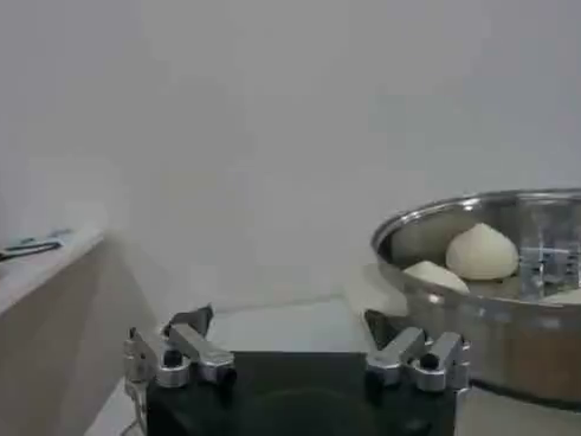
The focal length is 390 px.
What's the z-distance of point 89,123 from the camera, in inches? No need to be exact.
Looks like 28 inches.

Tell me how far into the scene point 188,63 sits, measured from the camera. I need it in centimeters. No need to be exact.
About 68 centimeters.

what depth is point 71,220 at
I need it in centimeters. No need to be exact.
About 77 centimeters.

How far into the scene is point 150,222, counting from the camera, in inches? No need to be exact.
Roughly 30 inches.

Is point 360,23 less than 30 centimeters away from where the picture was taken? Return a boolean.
False

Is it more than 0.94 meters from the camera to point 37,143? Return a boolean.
False

